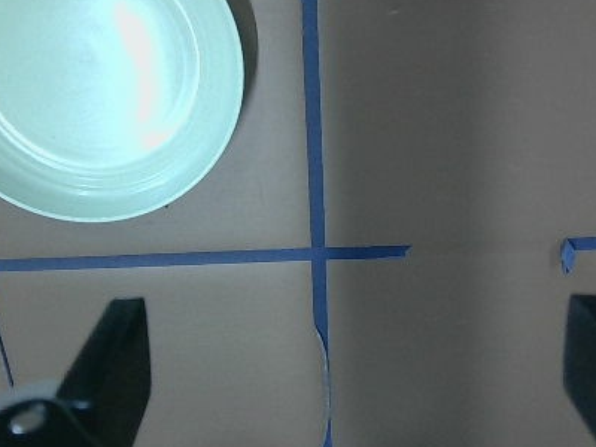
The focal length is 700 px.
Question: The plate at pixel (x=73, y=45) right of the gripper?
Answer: Nope

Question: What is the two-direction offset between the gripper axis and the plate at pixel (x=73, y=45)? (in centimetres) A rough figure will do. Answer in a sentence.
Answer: The sideways and vertical offset from the gripper's axis to the plate at pixel (x=73, y=45) is 16 centimetres left and 4 centimetres up.

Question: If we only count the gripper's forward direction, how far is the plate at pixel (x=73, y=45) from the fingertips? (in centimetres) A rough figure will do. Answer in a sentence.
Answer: For the fingertips to be even with the plate at pixel (x=73, y=45), the arm must advance 27 centimetres.

